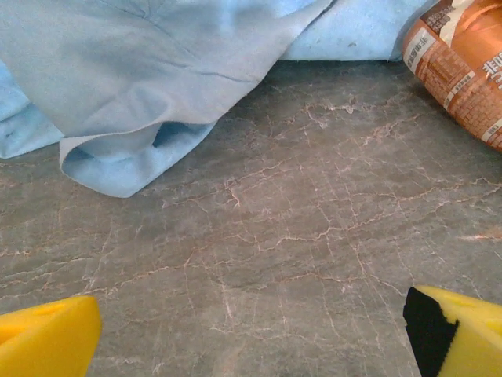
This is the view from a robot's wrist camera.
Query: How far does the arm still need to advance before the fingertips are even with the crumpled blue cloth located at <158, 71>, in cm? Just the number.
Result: 12.8
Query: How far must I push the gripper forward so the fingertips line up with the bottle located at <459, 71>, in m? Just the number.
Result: 0.124
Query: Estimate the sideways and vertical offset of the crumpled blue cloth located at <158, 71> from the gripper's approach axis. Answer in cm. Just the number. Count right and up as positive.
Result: [-5.7, 5.5]
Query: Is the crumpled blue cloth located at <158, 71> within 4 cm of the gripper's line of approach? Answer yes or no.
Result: No
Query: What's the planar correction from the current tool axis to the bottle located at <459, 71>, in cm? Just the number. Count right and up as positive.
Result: [12.1, 5.6]
